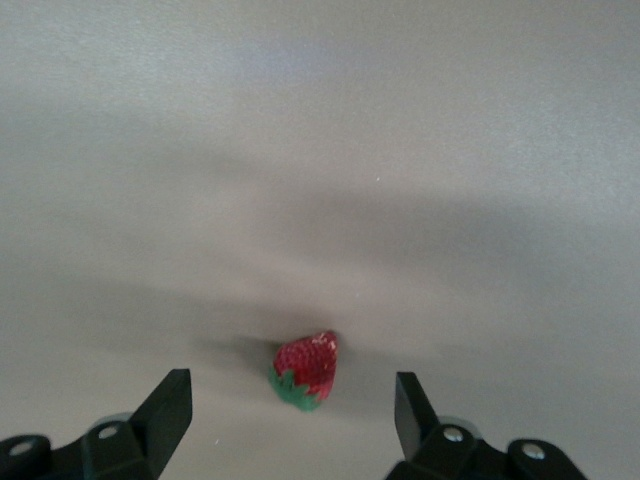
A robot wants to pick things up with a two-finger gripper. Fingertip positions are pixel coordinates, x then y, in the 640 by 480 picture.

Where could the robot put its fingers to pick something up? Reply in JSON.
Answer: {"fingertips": [[249, 358], [355, 367]]}

